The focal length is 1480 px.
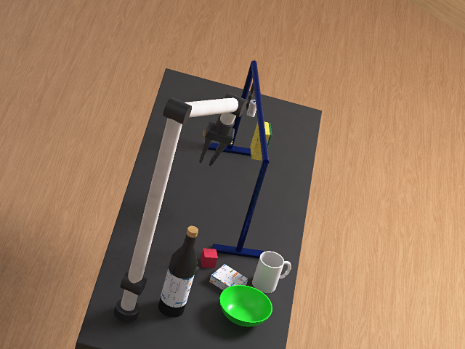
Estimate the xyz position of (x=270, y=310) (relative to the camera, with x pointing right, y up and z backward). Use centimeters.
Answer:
(11.1, -39.3, -428.0)

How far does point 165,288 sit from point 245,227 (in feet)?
1.27

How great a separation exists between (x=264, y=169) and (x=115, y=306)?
594 millimetres

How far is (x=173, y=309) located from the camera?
4.21m

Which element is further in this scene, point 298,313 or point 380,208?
point 380,208

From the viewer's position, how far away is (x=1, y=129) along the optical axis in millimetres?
6268

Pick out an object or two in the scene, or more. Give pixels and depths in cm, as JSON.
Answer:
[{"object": "bowl", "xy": [245, 305], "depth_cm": 433.4}, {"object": "bottle", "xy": [179, 277], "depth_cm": 413.9}]

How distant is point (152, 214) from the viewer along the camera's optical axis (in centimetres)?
394.8

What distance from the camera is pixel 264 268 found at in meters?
4.36

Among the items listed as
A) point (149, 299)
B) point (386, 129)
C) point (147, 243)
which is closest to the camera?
point (147, 243)

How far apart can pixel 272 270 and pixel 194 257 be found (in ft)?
1.07

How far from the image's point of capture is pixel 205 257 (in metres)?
4.41

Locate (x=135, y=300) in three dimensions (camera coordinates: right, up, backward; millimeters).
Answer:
(-272, -354, -4145)

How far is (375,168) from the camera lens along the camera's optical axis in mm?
6684

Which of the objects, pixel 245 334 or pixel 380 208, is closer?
pixel 245 334

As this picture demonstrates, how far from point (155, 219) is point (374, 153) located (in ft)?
9.65

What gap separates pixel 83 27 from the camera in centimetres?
705.4

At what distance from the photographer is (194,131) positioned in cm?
498.5
